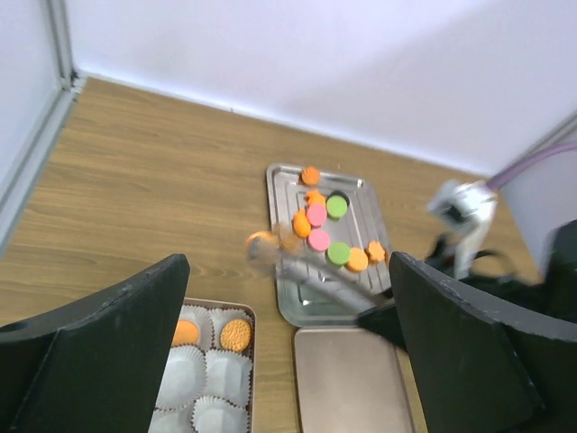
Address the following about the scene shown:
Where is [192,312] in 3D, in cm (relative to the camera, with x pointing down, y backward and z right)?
(13.1, -49.2, -13.9)

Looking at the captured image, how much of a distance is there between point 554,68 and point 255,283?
796mm

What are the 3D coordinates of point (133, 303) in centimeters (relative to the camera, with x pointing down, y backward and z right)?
(2.4, -10.0, -4.5)

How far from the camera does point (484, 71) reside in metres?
0.763

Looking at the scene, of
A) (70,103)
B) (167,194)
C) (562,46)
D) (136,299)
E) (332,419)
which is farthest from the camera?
(562,46)

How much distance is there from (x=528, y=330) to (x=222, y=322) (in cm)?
47.6

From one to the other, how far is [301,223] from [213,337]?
0.269 meters

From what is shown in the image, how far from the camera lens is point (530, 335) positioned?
0.200 ft

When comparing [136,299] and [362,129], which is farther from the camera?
[362,129]

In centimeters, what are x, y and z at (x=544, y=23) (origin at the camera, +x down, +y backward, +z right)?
(-38.1, -68.2, 49.3)

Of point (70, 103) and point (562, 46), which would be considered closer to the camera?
point (70, 103)

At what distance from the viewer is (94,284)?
1.588 feet

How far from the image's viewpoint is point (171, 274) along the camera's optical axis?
130 millimetres

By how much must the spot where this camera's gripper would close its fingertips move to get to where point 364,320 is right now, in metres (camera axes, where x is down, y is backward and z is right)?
(0.085, -0.208, 0.076)

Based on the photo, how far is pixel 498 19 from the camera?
0.669 metres

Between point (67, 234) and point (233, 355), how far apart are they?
0.980 ft

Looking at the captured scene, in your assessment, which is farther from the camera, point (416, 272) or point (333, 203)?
point (333, 203)

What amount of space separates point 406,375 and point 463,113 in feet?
2.071

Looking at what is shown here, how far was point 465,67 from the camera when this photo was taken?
2.465ft

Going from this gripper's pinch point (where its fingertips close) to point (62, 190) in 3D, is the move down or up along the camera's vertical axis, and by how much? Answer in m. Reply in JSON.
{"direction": "up", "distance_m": 0.062}

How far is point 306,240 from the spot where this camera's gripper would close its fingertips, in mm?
508

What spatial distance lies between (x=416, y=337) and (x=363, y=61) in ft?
2.357

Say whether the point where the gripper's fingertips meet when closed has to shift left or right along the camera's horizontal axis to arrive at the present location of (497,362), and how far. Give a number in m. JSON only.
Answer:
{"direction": "right", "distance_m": 0.044}

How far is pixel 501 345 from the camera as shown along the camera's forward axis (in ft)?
0.226

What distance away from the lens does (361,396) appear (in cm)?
53.1

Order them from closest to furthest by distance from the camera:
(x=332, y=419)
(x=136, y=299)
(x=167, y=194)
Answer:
(x=136, y=299) < (x=332, y=419) < (x=167, y=194)

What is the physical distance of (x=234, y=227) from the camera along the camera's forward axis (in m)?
0.619
